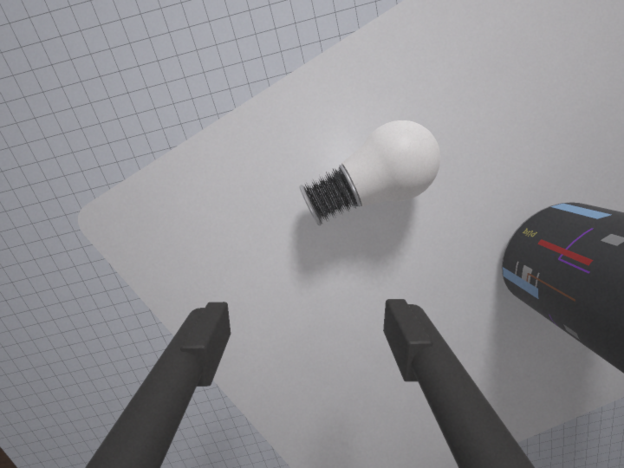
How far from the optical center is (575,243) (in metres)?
0.152

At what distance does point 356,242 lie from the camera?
0.190 metres

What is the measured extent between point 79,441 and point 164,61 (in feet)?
0.950

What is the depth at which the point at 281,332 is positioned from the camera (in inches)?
8.22

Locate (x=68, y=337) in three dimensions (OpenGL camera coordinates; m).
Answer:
(-0.170, -0.072, -0.202)

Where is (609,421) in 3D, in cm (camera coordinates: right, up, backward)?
(26.0, -16.4, -25.3)

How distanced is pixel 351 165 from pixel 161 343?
0.181 meters

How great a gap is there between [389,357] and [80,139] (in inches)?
9.74

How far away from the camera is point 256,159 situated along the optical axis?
0.171 metres

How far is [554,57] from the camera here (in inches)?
6.39

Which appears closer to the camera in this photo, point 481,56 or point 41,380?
point 481,56

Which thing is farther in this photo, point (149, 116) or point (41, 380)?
point (41, 380)

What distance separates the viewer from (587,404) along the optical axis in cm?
24.5

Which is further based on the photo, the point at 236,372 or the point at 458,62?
the point at 236,372

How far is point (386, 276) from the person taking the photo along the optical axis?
0.653ft

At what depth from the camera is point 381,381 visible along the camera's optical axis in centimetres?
22.7

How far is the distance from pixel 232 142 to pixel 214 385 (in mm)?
179

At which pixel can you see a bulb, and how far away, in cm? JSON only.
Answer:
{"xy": [378, 171], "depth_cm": 14.1}
